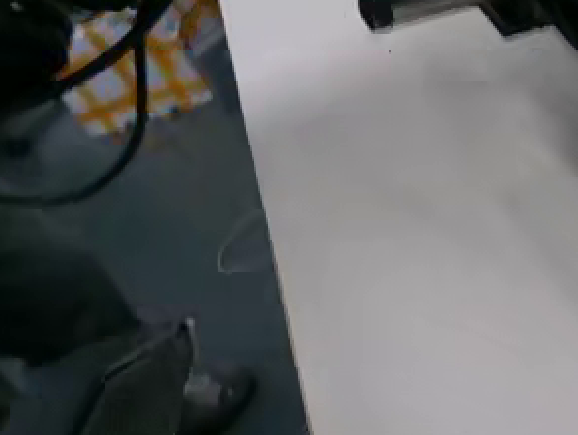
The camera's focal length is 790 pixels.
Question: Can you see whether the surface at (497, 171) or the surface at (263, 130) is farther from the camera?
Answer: The surface at (263, 130) is more distant.

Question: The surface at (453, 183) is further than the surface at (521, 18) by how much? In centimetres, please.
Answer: 7.5 centimeters farther.

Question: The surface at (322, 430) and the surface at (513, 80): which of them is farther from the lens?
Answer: The surface at (513, 80), it's more distant.

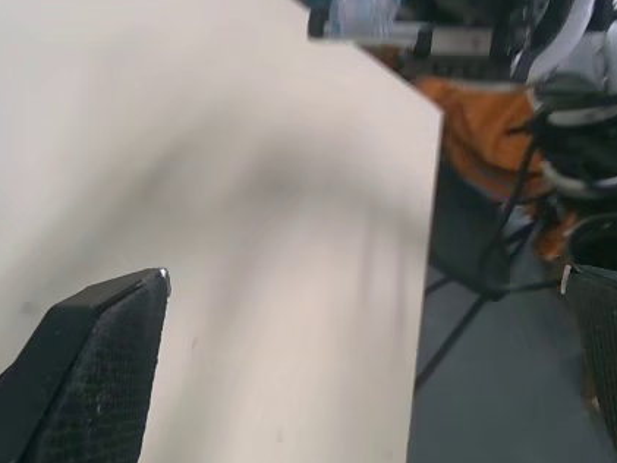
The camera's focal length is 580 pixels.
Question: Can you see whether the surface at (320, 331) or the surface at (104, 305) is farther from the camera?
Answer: The surface at (320, 331) is more distant.

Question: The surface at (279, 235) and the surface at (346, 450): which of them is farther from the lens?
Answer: The surface at (279, 235), it's more distant.

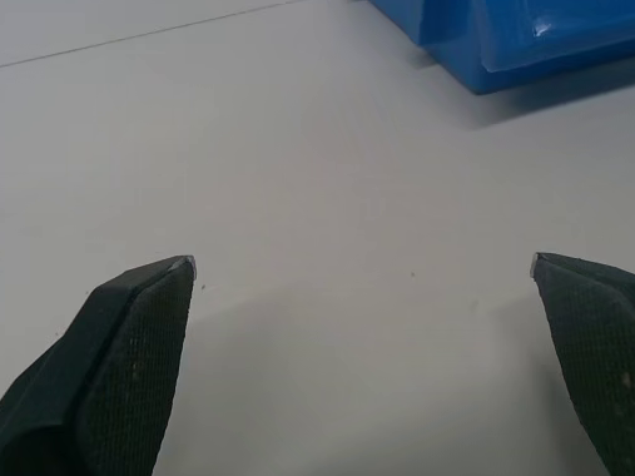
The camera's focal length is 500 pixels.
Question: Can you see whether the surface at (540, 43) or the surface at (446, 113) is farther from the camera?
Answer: The surface at (446, 113) is more distant.

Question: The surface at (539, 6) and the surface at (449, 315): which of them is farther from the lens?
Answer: The surface at (539, 6), it's more distant.

